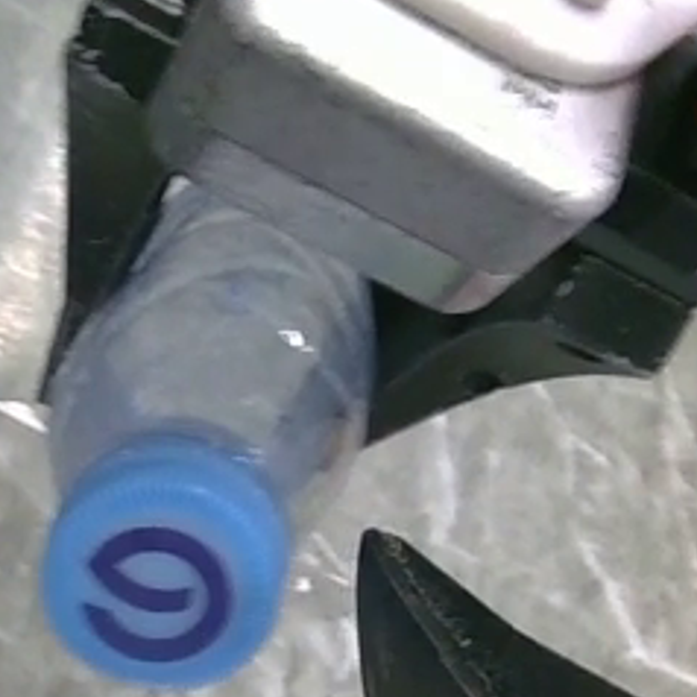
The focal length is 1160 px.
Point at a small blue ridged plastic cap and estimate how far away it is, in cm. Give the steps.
Location: (171, 540)
Endpoints: (51, 537), (283, 587)
Size in pixels = √((283 - 51)² + (587 - 537)²) = 237 px
True size ≈ 2.9 cm
Depth = focal length · true size / size in pixels = 1160 · 2.9 / 237 = 14.2 cm
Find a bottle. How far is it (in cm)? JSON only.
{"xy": [209, 396], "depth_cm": 15.9}
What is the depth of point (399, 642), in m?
0.115
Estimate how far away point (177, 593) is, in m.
0.143
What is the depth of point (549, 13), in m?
0.103
